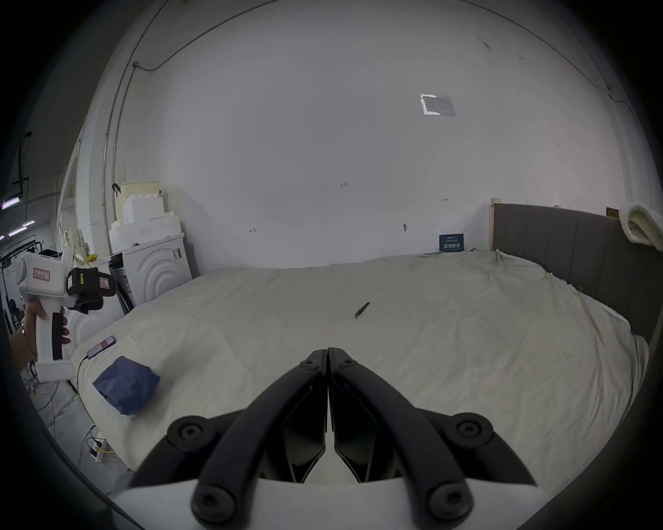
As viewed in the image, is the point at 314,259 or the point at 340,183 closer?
the point at 340,183

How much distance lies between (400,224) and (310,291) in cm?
68.4

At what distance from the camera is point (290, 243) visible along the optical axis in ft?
4.059

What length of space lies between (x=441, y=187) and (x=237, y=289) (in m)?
1.272

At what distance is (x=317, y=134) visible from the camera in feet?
3.349

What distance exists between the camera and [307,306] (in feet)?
2.162

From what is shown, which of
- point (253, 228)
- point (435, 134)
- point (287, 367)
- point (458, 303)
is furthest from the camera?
point (253, 228)

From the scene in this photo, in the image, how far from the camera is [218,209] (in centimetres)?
124.5

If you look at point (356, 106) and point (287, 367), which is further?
point (356, 106)

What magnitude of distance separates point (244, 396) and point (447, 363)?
16.31 inches

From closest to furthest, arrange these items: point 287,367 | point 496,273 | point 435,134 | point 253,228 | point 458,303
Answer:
point 287,367 → point 458,303 → point 496,273 → point 435,134 → point 253,228

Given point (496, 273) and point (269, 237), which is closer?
point (496, 273)

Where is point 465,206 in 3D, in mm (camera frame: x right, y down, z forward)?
(836, -366, 1007)

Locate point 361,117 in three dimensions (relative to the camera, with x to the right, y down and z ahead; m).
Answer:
(0.178, -0.888, 0.953)

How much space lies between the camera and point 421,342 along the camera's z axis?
16.02 inches

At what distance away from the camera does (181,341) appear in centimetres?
46.9

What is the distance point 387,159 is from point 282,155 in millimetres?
643

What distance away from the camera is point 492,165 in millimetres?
885

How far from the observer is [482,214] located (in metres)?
0.993

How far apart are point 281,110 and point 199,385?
1.446m

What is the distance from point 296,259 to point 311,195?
41.8 centimetres

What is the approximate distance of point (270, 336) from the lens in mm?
504

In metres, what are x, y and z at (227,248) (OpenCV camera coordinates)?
(-0.768, -0.123, 1.320)
